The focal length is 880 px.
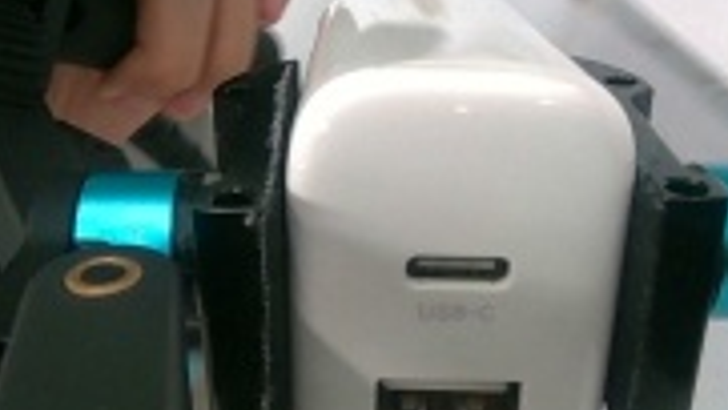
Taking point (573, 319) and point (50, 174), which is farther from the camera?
point (50, 174)

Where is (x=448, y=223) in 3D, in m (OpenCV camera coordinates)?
(0.008, 0.002, 0.083)

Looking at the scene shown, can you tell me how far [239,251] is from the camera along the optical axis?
0.081 meters

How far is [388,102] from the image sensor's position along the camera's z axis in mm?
78

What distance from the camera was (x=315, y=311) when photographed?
8.8 centimetres

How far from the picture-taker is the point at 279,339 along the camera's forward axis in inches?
3.45

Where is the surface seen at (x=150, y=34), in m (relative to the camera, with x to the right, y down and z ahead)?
(-0.050, -0.040, 0.203)

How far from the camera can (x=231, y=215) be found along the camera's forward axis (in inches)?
3.17

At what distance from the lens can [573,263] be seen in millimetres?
85

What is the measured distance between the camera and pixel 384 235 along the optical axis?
8.4cm

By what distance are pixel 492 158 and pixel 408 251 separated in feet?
0.040

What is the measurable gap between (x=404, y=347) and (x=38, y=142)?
10.2cm

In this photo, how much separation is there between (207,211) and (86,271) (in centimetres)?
1.2

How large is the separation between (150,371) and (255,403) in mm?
25

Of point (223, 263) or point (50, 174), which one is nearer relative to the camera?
point (223, 263)

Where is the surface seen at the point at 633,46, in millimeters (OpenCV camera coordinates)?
(69, -41, 225)

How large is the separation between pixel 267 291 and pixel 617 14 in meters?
0.178

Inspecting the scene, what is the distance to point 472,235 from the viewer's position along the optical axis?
8.4cm

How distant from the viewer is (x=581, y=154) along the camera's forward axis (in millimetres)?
82

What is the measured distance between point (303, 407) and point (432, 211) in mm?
25

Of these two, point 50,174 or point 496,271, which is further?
point 50,174
